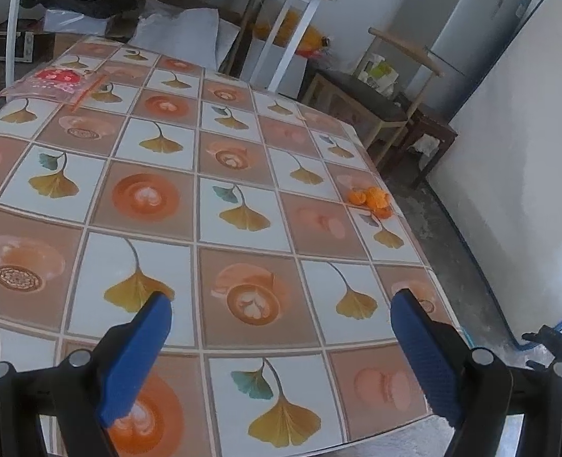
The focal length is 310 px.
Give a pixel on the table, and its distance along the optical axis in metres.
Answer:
(179, 194), 0.299 metres

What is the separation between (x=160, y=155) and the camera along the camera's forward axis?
0.329 m

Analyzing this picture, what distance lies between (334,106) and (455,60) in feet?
3.205

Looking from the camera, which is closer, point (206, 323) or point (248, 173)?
point (206, 323)

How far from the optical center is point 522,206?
1.270 metres

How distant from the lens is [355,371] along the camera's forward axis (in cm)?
23.6

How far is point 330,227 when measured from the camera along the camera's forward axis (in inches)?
14.27

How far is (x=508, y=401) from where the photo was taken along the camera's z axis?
52 mm

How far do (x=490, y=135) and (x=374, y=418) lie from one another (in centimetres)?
189.1

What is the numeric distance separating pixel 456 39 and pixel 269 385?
216.1cm

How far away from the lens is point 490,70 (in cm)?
154.0

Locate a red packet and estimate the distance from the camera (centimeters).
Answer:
[51, 84], 29.2 centimeters

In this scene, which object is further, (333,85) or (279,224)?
(333,85)

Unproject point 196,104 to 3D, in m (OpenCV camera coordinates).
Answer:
(-0.131, -0.190, 0.447)

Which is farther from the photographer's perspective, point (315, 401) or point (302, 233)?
point (302, 233)

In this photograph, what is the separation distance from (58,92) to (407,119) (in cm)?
140.6

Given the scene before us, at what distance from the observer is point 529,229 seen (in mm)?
1210

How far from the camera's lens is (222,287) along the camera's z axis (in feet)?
0.812

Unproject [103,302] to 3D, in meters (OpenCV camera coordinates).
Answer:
(-0.124, 0.054, 0.192)
